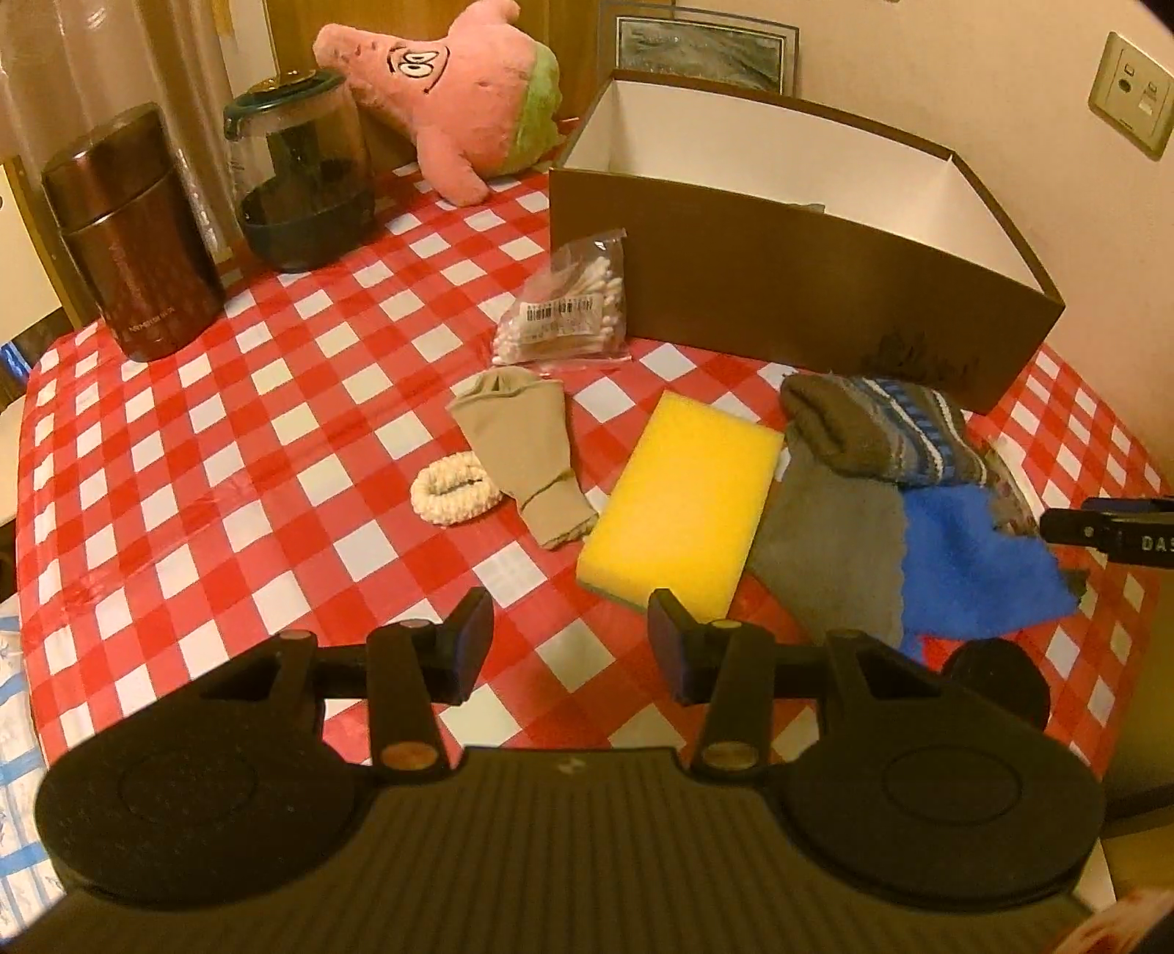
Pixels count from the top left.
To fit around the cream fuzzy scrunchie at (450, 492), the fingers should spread 4 cm.
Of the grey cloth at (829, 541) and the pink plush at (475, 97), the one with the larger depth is the pink plush.
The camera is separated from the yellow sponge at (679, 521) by 24 cm.
